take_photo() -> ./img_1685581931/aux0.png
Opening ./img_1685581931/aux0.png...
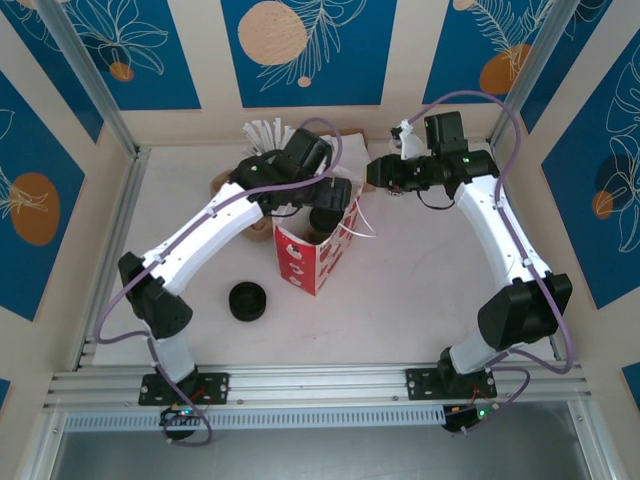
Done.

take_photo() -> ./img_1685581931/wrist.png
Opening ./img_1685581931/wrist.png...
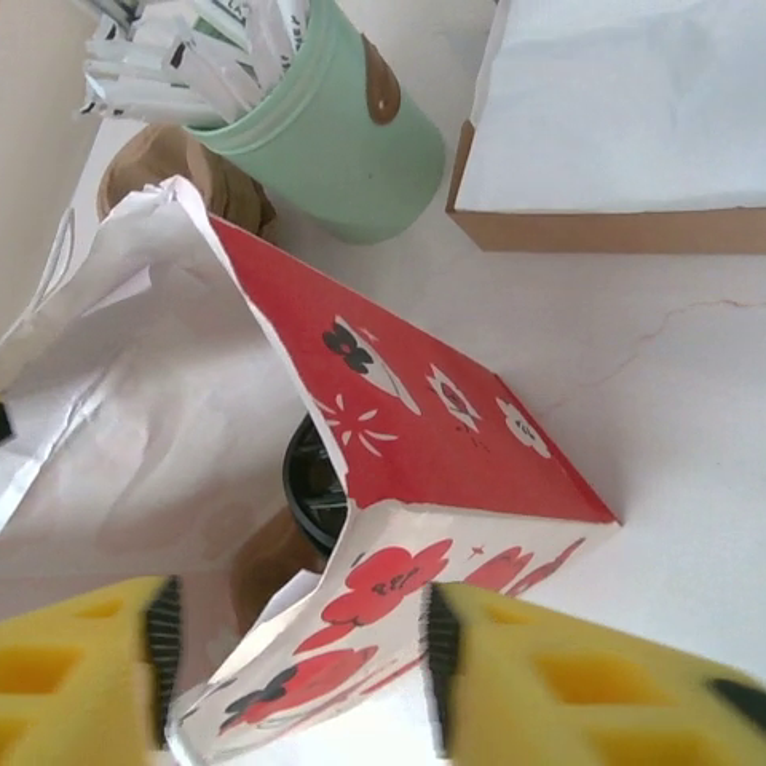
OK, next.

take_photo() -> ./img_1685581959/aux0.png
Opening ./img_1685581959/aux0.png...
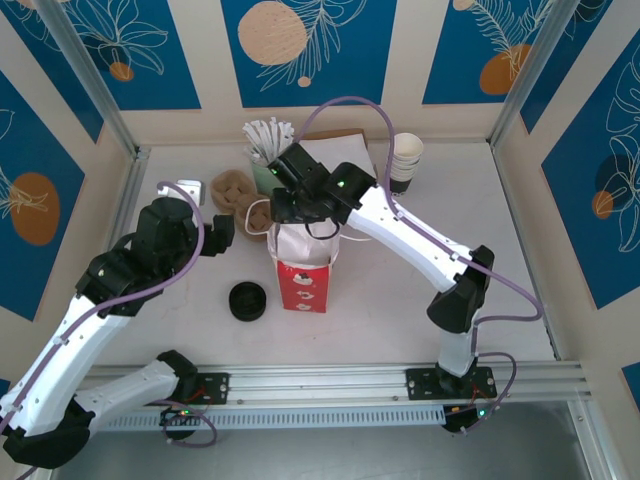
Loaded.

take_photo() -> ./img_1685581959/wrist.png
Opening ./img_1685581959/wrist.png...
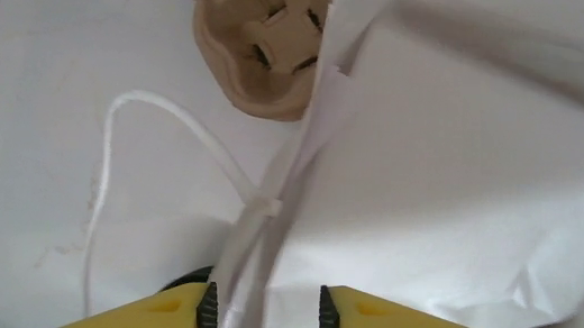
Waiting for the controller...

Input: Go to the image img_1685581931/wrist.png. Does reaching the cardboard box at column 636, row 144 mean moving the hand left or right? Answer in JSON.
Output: {"value": "right"}
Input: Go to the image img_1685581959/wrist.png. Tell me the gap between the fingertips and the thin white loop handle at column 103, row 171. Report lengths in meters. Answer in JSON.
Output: {"value_m": 0.373}
